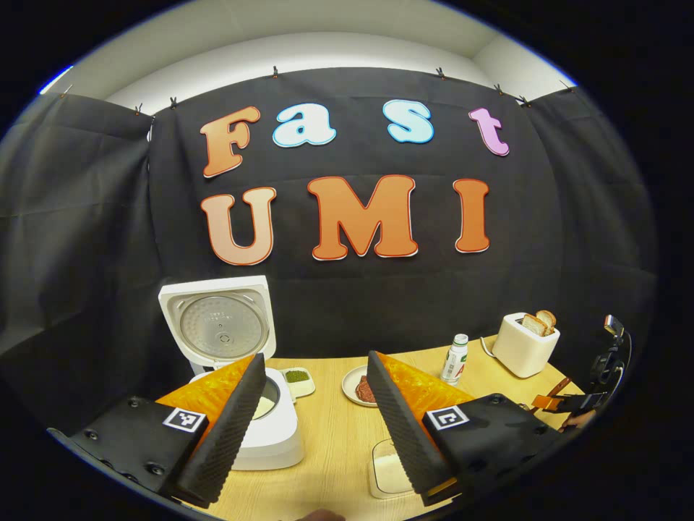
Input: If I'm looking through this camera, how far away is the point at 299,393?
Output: about 55.5 cm
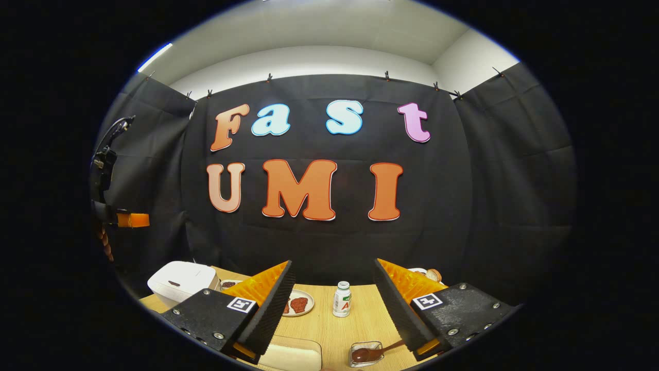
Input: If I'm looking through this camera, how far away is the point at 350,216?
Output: about 70.7 cm
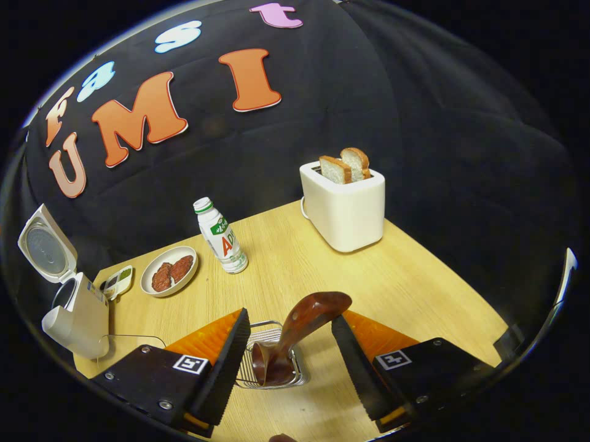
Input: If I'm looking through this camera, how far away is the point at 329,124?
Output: about 57.3 cm
